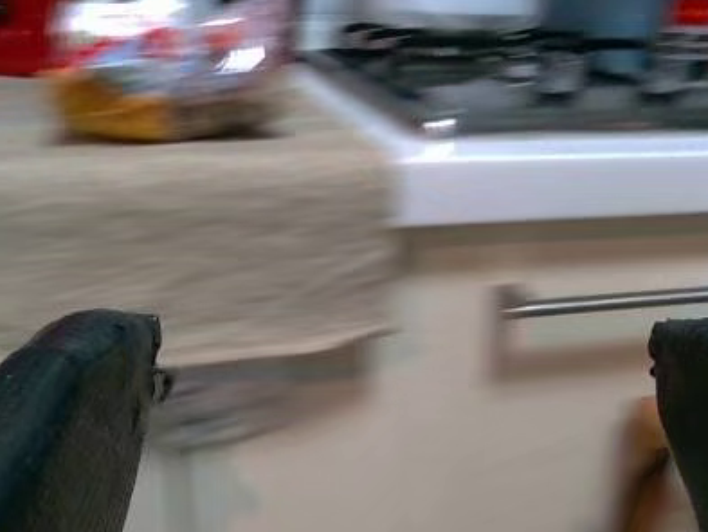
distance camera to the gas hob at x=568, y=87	458 mm
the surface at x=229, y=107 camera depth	375 mm
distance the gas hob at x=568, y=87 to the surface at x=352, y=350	215 mm
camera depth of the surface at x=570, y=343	441 mm
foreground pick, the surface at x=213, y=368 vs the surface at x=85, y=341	the surface at x=85, y=341
